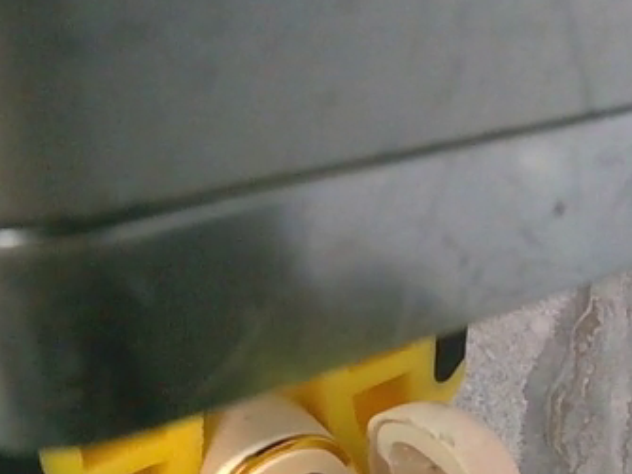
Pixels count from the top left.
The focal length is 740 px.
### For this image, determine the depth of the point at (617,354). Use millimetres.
I'd say 376 mm.

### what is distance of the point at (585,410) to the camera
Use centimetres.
I'd estimate 36.1 cm.

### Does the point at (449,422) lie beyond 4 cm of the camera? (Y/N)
Y

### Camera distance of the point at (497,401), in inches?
It's about 13.5 in away.

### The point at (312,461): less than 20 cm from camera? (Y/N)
Y

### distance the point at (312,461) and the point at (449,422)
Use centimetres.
Around 1.9 cm, point to point.

